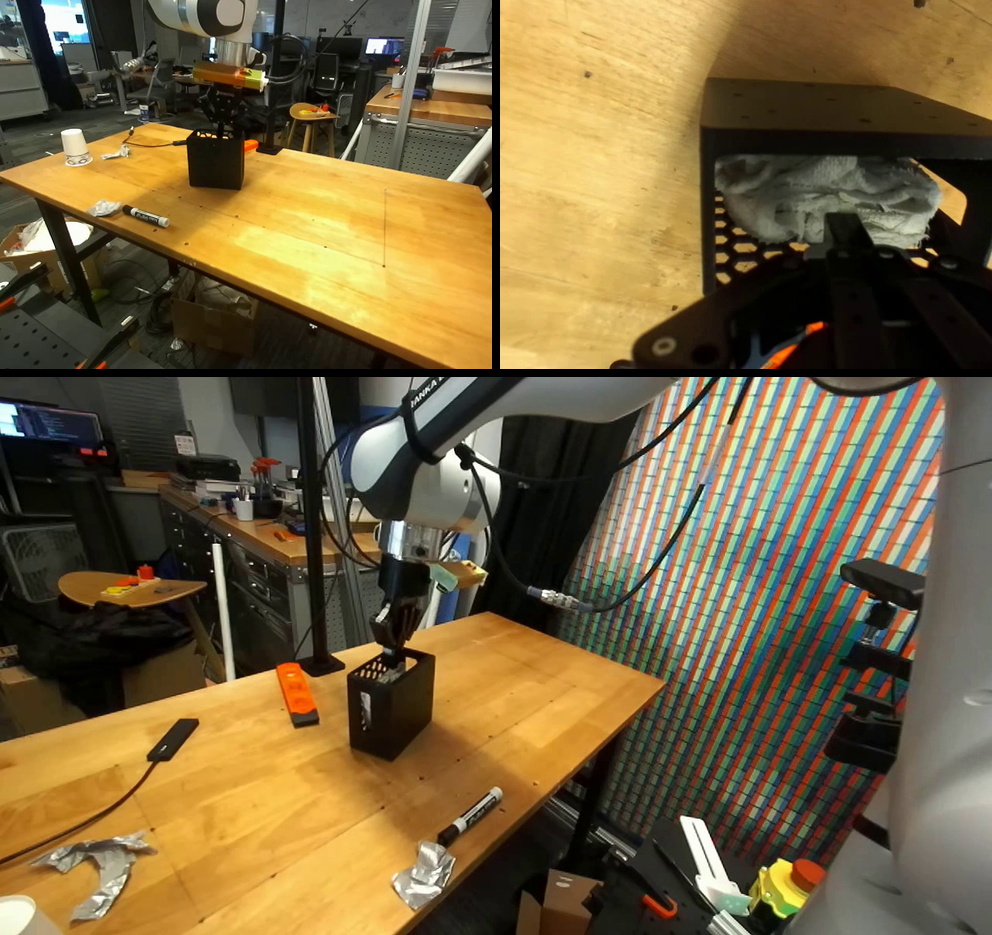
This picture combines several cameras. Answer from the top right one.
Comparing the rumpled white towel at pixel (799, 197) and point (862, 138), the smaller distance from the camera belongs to point (862, 138).
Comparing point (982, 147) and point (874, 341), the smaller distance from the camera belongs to point (874, 341).
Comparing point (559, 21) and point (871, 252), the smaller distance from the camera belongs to point (871, 252).
